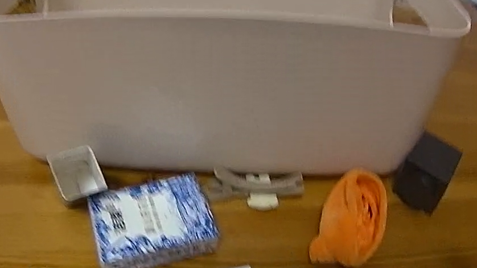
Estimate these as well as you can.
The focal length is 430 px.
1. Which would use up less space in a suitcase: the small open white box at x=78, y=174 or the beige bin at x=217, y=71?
the small open white box
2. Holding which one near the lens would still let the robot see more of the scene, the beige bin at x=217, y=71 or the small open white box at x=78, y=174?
the small open white box
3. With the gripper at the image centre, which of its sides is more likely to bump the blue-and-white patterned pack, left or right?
left
